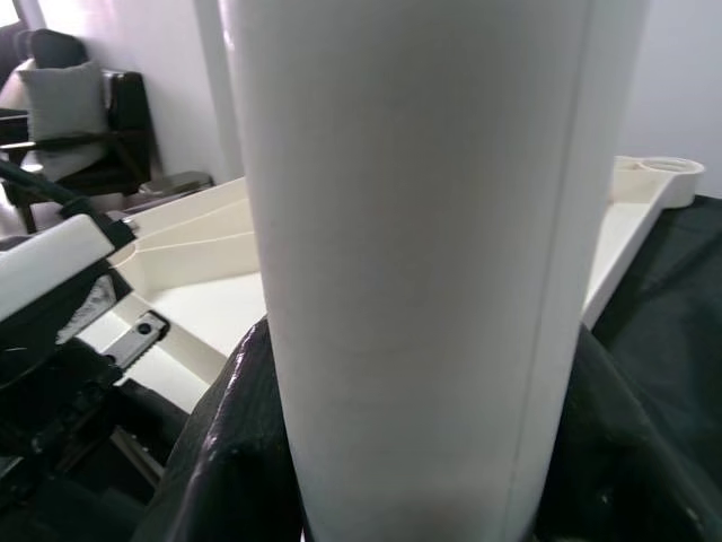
<question>Is the surface at x=334, y=111 farther from the camera than the surface at x=71, y=414?</question>
<answer>no</answer>
<question>Distance of the surface at x=386, y=131 from camera < 4.8in?</question>
<answer>yes</answer>
<question>Which has the larger depth value, the surface at x=99, y=375 or the surface at x=513, y=40? Reply in plain English.</question>
<answer>Measured from the camera, the farther of the surface at x=99, y=375 and the surface at x=513, y=40 is the surface at x=99, y=375.</answer>
<question>What distance is the surface at x=364, y=498 from the camera at? Answer in inches. Reply in plain English.</question>
<answer>The estimated depth of the surface at x=364, y=498 from the camera is 2in.</answer>
<question>distance from camera to the surface at x=350, y=77? Answer in inches. Reply in plain English.</question>
<answer>In camera coordinates, the surface at x=350, y=77 has a depth of 2in.</answer>
